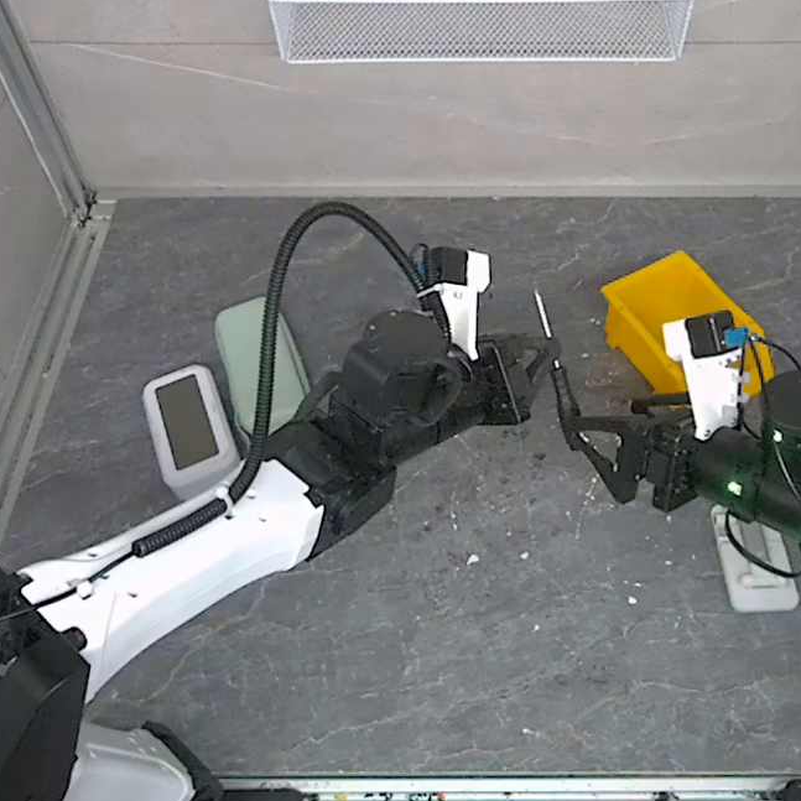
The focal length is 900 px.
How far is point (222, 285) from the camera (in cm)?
114.0
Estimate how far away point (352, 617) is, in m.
0.872
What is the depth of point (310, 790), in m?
0.782
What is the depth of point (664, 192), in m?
1.264
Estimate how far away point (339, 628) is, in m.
0.867
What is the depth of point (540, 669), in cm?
84.3
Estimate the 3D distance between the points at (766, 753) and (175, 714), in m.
0.532
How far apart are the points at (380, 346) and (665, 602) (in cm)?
45.7
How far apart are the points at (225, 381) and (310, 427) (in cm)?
41.0
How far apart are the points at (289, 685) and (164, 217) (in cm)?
64.4
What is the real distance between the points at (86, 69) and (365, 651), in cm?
76.3
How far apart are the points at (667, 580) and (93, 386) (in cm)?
67.4
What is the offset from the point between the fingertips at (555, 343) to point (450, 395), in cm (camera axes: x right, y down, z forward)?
-9.0, 3.1, -10.2
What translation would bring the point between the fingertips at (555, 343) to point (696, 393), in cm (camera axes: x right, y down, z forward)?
9.6, 2.9, -10.6
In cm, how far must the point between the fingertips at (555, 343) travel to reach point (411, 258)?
16.0
